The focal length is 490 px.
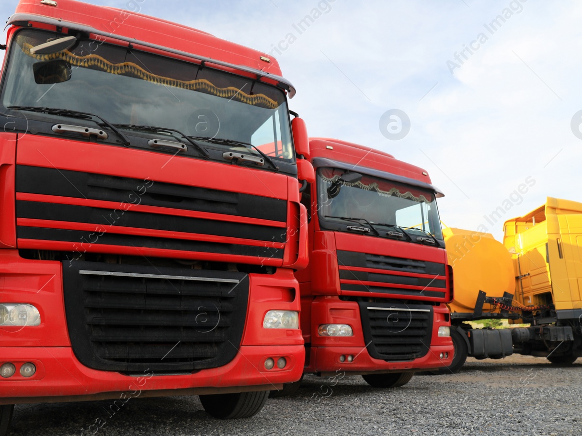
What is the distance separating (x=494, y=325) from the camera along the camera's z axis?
11312mm

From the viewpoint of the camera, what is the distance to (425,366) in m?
6.42

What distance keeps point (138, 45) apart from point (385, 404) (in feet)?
14.0

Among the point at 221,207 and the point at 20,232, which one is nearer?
the point at 20,232

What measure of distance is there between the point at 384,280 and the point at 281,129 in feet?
8.41

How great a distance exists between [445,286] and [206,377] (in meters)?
4.31

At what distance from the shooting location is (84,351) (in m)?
3.13

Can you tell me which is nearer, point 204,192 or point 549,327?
point 204,192

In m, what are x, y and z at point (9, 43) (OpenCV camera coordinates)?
(-2.00, -1.24, 3.55)

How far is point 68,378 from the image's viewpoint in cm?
305

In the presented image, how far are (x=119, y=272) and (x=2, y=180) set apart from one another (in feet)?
2.94

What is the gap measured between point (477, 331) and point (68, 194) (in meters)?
9.20

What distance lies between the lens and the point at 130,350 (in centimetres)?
329

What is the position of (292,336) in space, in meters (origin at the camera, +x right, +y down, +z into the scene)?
(0.01, 0.95, 3.92)

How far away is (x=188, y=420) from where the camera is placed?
14.0ft

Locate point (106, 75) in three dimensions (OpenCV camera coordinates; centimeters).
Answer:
(-139, -107, 373)

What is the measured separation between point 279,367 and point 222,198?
1369mm

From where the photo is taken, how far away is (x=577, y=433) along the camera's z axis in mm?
3634

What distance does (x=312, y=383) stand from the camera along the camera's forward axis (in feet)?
26.7

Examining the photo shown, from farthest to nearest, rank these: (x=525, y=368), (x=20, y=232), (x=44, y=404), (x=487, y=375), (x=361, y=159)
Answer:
1. (x=525, y=368)
2. (x=487, y=375)
3. (x=361, y=159)
4. (x=44, y=404)
5. (x=20, y=232)

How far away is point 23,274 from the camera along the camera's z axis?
304cm

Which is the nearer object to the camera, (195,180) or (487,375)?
(195,180)

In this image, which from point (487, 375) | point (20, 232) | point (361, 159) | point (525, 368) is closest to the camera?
point (20, 232)
